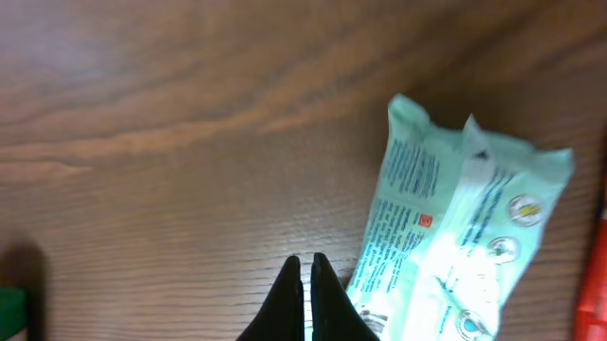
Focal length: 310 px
the spot at pixel [177, 135] distance from viewpoint (meters)	0.205
camera-to-spot at pixel [240, 83] distance (meters)	0.190
depth at the spot at pixel [184, 45] (meters)	0.203
